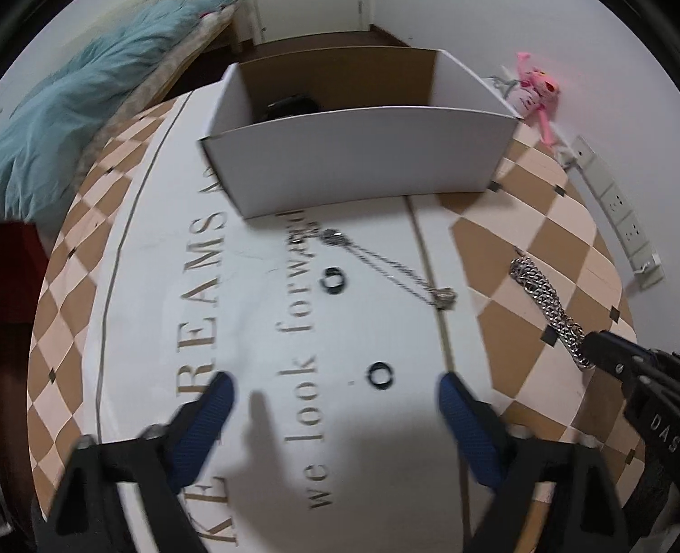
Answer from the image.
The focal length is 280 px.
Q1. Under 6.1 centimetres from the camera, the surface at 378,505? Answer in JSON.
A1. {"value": false}

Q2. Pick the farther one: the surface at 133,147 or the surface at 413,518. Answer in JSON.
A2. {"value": "surface at 133,147"}

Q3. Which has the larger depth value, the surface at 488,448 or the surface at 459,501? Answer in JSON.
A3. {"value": "surface at 459,501"}

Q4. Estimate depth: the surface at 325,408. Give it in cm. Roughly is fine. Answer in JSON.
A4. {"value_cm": 13}

